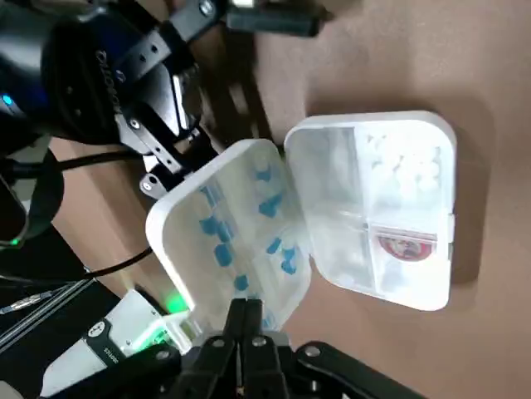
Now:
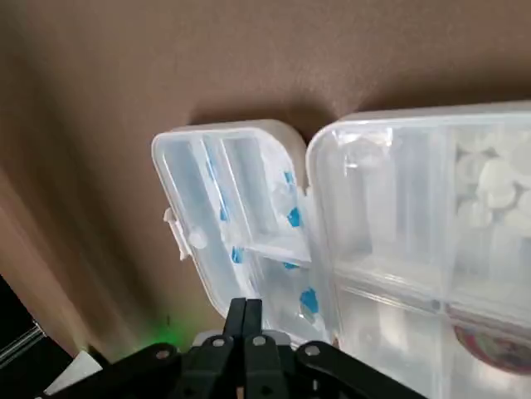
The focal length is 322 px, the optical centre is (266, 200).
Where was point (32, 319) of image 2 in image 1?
[84, 266]
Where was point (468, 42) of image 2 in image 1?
[377, 77]
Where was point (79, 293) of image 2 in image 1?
[130, 239]
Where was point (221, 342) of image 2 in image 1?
on the gripper
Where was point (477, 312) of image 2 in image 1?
[389, 227]
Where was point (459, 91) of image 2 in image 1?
[376, 102]
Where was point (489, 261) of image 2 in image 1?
[391, 197]
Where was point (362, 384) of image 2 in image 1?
on the gripper
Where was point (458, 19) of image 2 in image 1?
[371, 64]
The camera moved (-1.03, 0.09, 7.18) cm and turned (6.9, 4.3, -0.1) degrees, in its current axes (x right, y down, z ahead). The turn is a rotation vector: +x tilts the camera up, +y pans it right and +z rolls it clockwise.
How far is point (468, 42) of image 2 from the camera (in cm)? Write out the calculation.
Same point in image 1: (377, 77)
Lens distortion: small
Without the rotation = (377, 77) rotated by (-6.9, -4.3, 0.1) degrees = (347, 122)
Parallax in x = 347 - 468 = -121 px
Pixels from centre = 347 - 266 = 81 px
Depth = (focal length × move right - pixels from centre × move ahead) / parallax = (322 × (-1.03) - 81 × 7.18) / (-121) = (-331.66 - 581.58) / (-121) = -913.24 / (-121) = 7.5 cm
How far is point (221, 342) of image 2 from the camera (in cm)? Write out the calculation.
Same point in image 1: it moves with the camera, so can't triangulate
Estimated depth ≈ 10.8 cm
